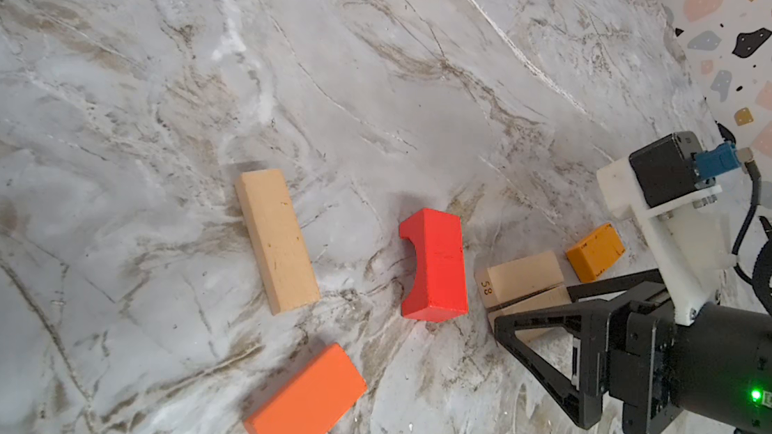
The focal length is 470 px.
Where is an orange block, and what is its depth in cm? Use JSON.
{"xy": [286, 427], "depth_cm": 23.1}
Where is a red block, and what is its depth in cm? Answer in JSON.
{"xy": [435, 301], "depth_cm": 27.9}
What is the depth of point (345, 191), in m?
0.309
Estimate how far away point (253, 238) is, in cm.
26.3
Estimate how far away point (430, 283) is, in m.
0.282
